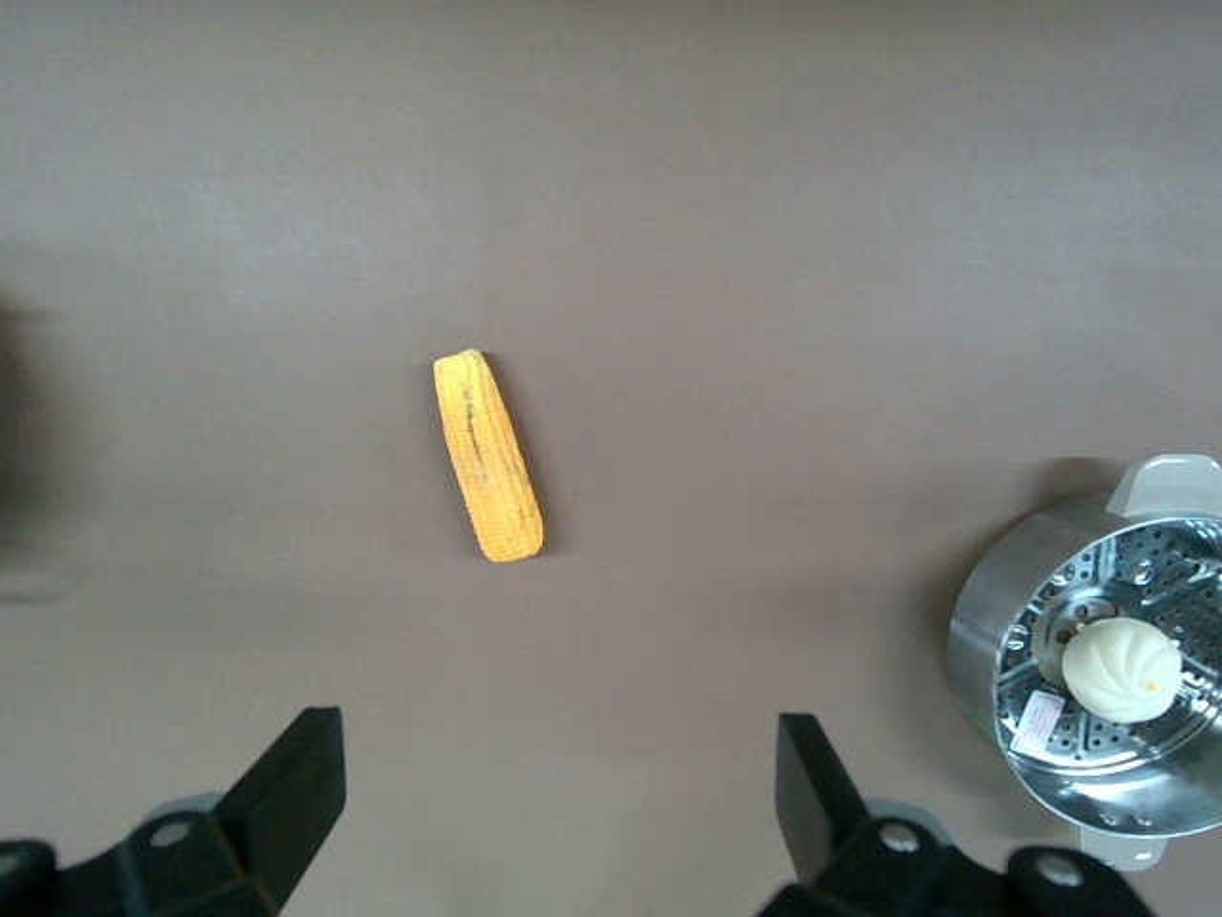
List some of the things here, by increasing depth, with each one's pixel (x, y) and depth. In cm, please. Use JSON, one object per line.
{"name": "yellow corn cob", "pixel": [485, 457], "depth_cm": 51.4}
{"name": "metal steamer pot", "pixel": [1148, 551], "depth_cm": 56.8}

